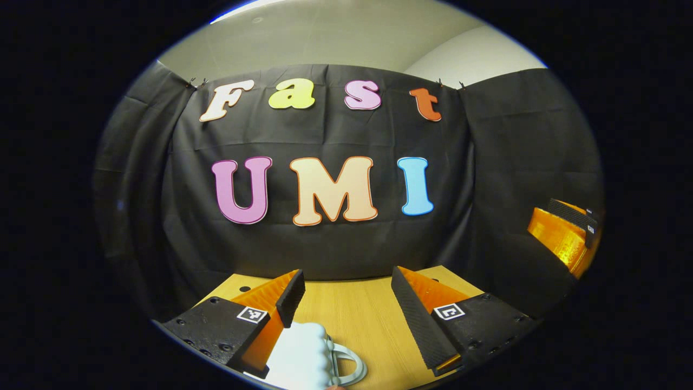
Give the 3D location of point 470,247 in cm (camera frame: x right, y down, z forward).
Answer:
(70.1, 32.2, 75.3)

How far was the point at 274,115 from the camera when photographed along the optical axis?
0.64 metres

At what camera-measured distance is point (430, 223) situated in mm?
718

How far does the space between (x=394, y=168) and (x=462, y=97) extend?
75.6cm

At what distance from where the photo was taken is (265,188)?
0.63 m

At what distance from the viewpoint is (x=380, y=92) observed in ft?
2.24

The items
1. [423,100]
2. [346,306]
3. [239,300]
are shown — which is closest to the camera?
[239,300]

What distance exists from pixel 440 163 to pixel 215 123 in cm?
113.0

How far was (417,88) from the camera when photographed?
2.297ft

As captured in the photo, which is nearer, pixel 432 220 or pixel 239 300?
pixel 239 300

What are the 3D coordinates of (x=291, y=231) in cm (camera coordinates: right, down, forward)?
(-22.1, 15.6, 66.2)

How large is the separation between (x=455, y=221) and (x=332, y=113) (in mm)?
829

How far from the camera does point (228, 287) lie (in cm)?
53.3

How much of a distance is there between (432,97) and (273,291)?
106.0 cm

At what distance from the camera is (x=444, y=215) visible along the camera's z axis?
731 mm

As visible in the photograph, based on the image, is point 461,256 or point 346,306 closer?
point 346,306

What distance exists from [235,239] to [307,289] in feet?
1.33

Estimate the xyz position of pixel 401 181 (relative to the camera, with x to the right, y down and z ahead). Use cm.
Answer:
(23.5, -7.8, 70.0)

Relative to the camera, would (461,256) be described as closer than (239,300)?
No

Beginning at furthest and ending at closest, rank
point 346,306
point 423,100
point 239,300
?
1. point 423,100
2. point 346,306
3. point 239,300

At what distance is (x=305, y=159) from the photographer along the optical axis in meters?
0.65

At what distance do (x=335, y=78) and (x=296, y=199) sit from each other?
685 mm

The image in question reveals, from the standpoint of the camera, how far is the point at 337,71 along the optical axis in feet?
2.17
